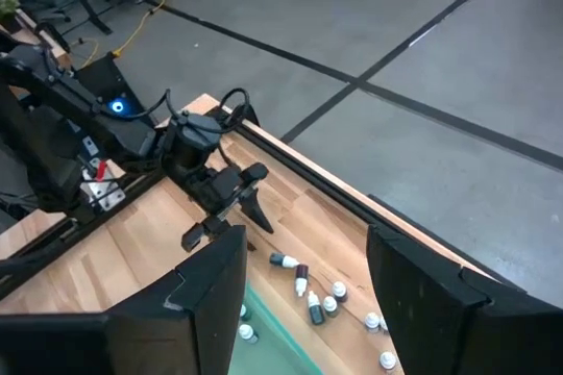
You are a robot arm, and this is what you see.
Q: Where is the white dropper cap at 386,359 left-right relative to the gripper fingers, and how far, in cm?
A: 12.2 to the right
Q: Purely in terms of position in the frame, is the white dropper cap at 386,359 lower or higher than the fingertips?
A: lower
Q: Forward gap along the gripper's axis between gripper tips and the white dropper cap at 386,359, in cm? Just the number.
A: 22.6
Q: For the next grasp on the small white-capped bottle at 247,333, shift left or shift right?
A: left
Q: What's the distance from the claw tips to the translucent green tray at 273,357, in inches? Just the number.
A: 16.9
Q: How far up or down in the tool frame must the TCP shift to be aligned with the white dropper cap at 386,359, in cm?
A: 30.2 down
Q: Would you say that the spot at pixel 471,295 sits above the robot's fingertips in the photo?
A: no
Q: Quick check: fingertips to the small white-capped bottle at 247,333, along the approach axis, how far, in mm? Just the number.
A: 270
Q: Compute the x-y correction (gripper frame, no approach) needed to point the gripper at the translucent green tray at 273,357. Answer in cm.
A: 2.2 to the left / 33.8 down
